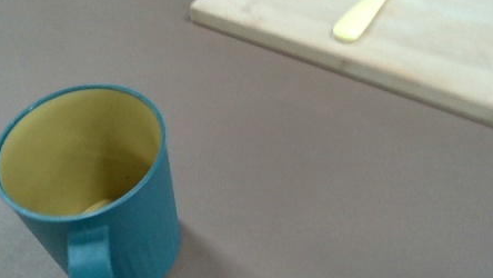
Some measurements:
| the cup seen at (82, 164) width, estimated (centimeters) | 7.0 |
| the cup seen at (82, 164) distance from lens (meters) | 0.250 |
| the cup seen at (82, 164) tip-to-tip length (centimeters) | 11.6 |
